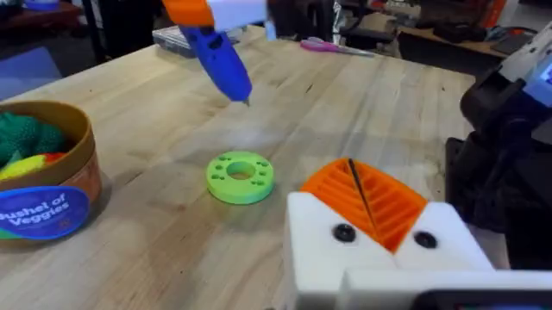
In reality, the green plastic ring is 8.4 centimeters wide.
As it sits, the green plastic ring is 2.2 centimeters tall.
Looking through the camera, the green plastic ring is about 42.0 centimeters away.
